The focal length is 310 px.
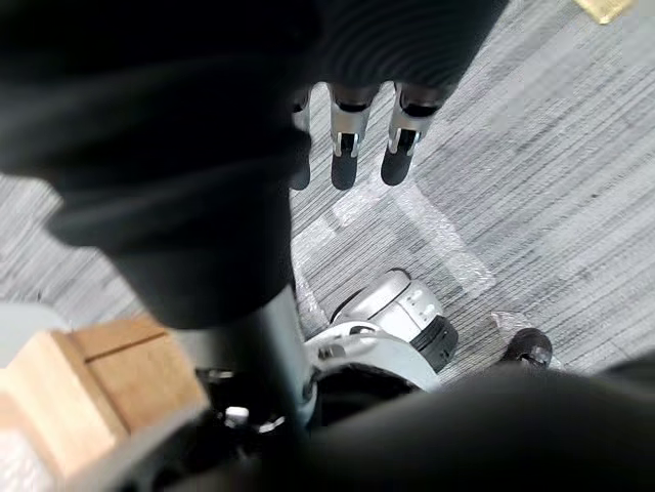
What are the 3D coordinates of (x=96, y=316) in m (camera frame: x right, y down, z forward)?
(-0.610, 0.159, 0.846)

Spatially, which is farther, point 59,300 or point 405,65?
point 59,300

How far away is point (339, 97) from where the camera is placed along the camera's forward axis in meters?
0.125

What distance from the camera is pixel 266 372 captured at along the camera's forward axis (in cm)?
7.5

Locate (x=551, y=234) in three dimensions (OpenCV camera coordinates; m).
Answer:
(0.430, -0.044, 0.572)

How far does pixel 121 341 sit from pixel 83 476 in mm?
326

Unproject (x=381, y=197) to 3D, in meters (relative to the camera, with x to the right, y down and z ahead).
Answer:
(0.128, -0.126, 0.638)

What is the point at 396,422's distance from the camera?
64 millimetres

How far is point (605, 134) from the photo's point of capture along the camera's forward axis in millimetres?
545

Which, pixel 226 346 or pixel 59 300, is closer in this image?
pixel 226 346

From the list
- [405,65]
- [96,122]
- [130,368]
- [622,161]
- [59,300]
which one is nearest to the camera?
[96,122]

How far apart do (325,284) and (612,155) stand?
581 millimetres

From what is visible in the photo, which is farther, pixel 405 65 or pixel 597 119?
pixel 597 119

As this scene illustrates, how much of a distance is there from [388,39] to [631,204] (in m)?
0.727

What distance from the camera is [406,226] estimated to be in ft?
2.068

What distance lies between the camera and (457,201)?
603mm

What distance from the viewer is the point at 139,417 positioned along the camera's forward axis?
30.5cm

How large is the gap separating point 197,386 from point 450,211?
1.740 ft

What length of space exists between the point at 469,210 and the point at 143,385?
0.595 meters

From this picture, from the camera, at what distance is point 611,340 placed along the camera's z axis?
0.567 m

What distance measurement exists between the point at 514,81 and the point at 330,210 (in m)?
0.417

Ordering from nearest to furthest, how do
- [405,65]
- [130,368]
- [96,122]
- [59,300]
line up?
[96,122]
[405,65]
[130,368]
[59,300]

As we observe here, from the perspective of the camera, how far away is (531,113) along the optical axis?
22.33 inches
